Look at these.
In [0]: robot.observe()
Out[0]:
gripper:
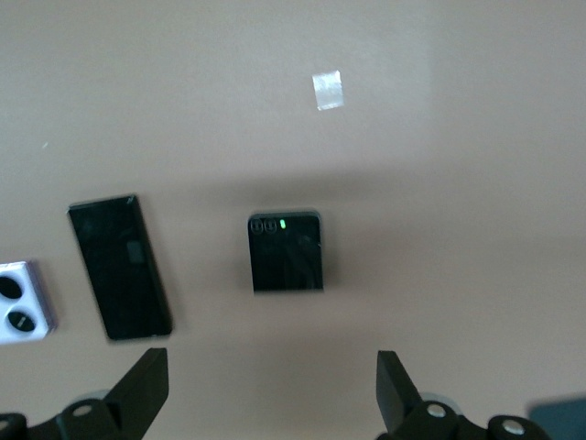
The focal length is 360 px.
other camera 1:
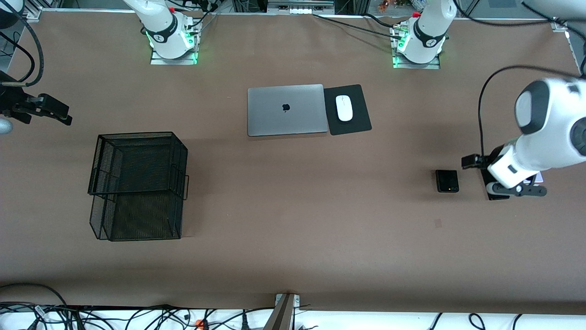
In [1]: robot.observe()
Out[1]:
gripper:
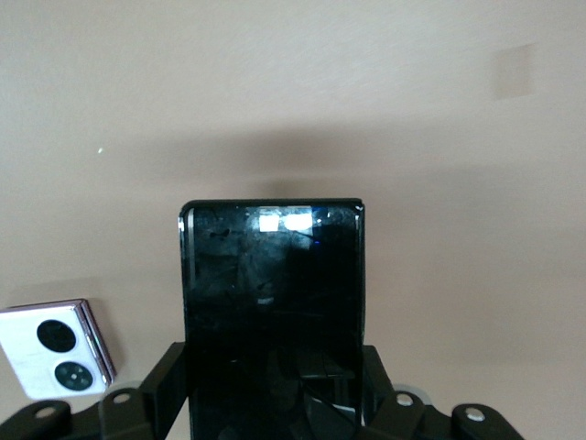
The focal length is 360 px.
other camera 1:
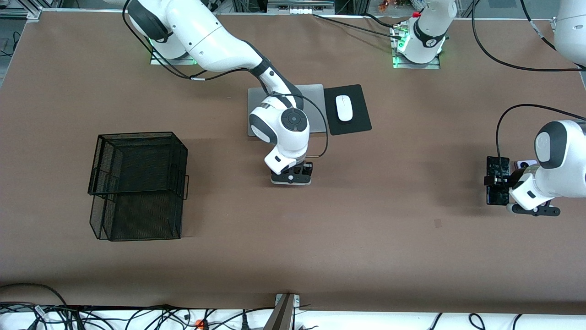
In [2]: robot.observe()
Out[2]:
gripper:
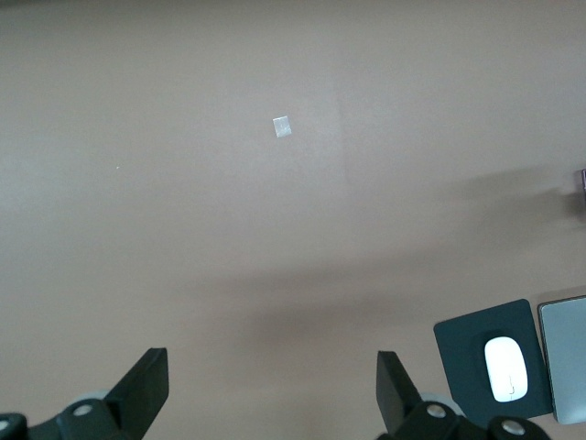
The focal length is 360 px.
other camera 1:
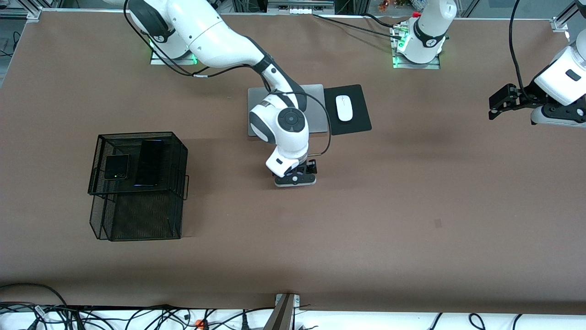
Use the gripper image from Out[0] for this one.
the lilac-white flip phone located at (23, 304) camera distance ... 37.4 cm
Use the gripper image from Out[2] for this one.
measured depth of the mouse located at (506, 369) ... 57.2 cm
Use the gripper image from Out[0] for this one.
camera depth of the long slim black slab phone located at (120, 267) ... 36.8 cm
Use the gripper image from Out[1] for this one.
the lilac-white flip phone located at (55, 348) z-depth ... 28.7 cm
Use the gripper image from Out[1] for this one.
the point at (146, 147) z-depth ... 24.6 cm
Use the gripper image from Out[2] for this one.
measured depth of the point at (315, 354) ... 60.3 cm
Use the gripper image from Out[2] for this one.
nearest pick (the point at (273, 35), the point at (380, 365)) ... the point at (380, 365)
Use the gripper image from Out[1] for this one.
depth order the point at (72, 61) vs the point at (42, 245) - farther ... the point at (42, 245)
